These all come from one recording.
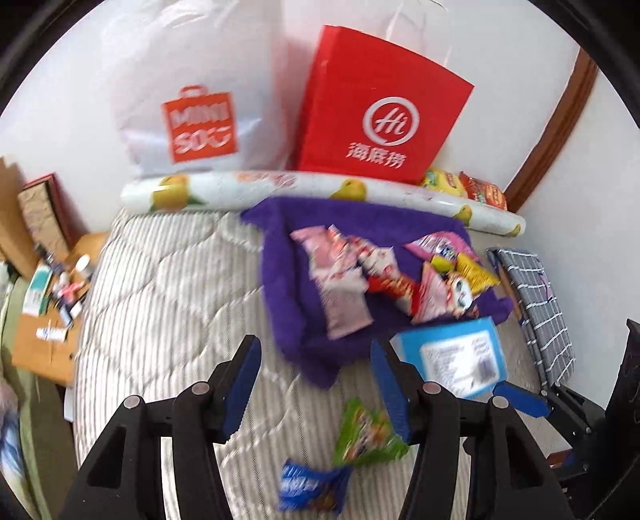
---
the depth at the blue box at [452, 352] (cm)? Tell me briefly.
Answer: The camera is 21.3 centimeters from the blue box at [452, 352].
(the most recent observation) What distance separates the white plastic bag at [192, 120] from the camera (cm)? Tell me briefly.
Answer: That's 22.1 centimeters.
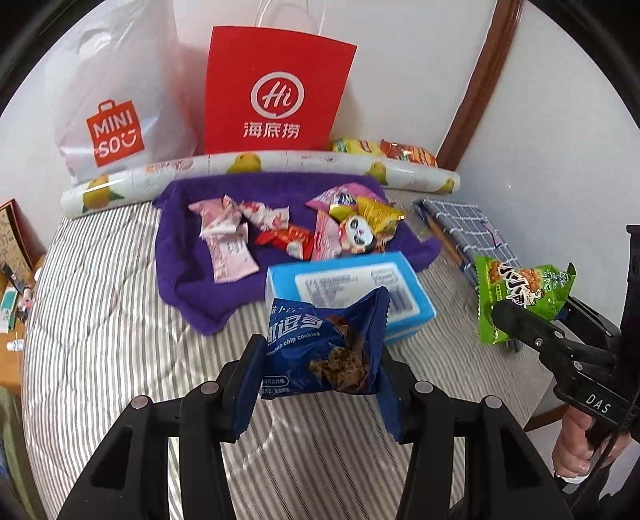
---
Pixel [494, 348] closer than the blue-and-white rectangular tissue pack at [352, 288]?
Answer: no
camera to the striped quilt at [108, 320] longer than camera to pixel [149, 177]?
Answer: no
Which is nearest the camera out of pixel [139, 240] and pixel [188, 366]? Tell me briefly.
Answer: Pretty sure it's pixel [188, 366].
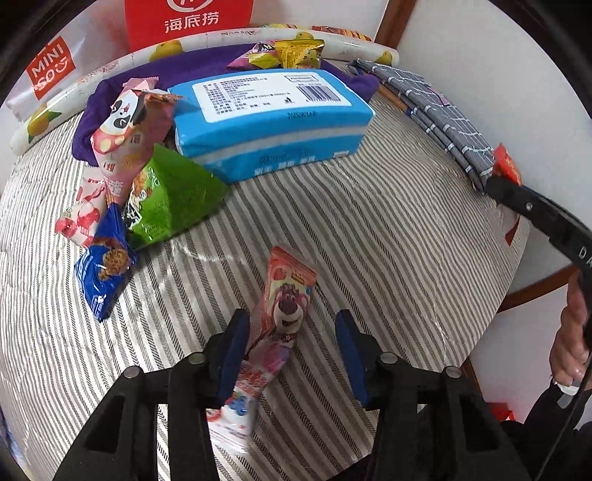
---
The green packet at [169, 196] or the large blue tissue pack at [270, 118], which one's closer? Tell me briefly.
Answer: It's the green packet.
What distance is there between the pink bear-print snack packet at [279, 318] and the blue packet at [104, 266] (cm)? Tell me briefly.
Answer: That's roughly 11.3 centimeters.
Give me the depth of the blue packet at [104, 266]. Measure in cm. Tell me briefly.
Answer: 10.4 centimeters or so.
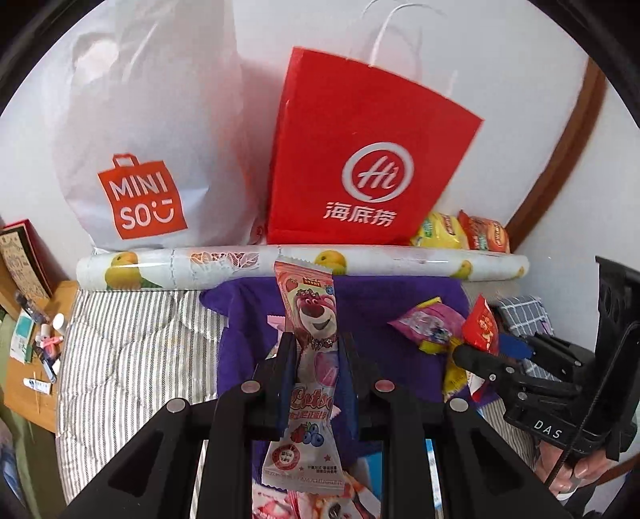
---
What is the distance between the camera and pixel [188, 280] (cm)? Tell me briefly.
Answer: It's roughly 25.1 centimeters from the lens.
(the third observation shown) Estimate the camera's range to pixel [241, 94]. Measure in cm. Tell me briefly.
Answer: Estimated at 12.7 centimeters.
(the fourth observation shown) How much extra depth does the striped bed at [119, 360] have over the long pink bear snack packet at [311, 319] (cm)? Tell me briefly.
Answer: About 8.9 centimeters.
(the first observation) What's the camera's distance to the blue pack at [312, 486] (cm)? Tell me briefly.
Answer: 15.6 centimeters from the camera.
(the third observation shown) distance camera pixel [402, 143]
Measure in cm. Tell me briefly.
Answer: That's 24.2 centimeters.
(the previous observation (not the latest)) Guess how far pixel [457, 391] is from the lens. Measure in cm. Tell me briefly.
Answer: That's 5.1 centimeters.
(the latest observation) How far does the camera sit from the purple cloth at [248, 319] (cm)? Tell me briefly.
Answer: 25.0 centimeters from the camera.
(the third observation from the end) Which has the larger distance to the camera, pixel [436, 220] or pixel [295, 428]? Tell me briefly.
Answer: Pixel [436, 220].
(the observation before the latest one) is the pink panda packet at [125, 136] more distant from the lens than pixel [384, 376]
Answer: yes
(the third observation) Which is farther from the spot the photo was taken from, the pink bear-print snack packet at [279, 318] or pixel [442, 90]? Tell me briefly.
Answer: Probably pixel [442, 90].
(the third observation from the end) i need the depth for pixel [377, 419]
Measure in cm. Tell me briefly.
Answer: Estimated at 20.8 centimeters.
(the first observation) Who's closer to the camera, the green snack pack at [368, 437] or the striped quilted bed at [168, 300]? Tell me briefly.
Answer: I'd say the green snack pack.
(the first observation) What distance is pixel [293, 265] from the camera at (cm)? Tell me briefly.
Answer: 26.9 centimeters, roughly.
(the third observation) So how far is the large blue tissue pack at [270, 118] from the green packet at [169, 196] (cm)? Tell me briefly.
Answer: The distance is about 7.9 centimeters.
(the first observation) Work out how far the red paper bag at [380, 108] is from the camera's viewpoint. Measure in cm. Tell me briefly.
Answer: It's about 26.9 centimeters away.
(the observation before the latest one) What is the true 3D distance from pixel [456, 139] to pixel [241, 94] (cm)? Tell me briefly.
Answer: Somewhere around 29.6 centimeters.
